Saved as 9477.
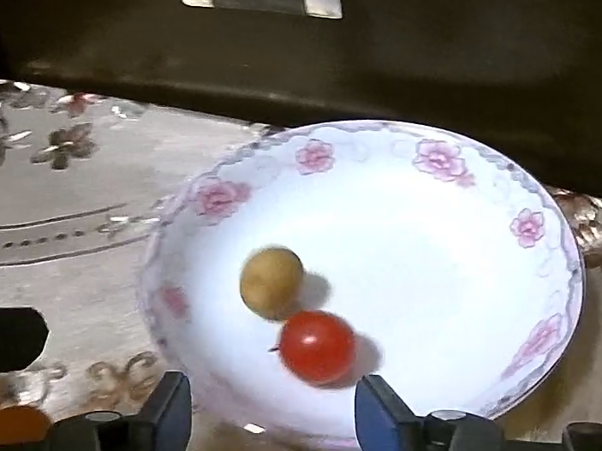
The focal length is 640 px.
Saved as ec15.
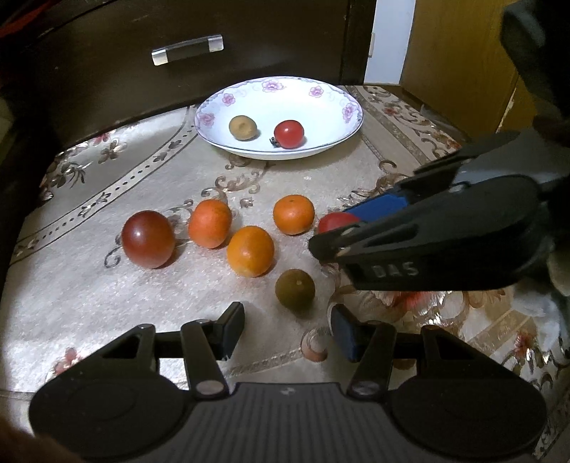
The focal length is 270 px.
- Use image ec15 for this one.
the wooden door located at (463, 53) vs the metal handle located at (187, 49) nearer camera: The metal handle
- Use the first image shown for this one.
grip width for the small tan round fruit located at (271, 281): 25mm
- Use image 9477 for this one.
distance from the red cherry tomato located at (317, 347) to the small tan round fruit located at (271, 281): 40mm
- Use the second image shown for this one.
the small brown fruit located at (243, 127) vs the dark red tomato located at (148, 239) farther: The small brown fruit
